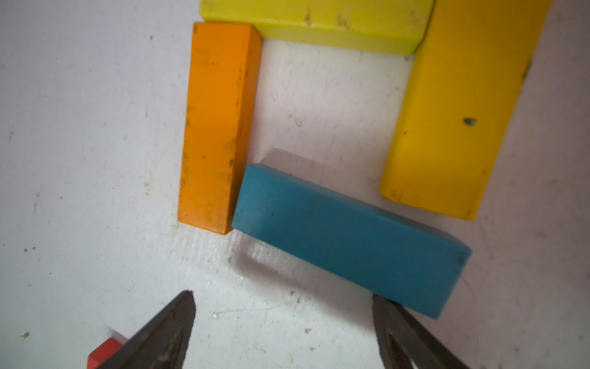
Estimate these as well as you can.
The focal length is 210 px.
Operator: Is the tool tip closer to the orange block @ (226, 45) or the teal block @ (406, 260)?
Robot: Pretty sure it's the teal block.
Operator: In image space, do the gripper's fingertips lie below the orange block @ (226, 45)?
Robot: Yes.
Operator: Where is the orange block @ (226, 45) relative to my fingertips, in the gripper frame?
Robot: You'd move 2.8 cm to the left, 9.8 cm up and 4.2 cm forward.
